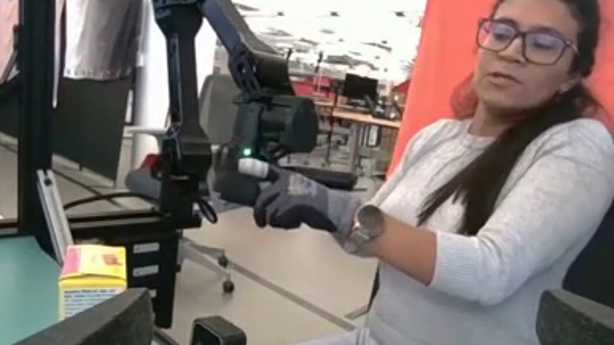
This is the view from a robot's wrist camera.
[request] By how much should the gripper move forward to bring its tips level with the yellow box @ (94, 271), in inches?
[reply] 8.8
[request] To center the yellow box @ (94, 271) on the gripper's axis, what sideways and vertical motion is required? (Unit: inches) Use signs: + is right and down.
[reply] (-6.1, 3.8)
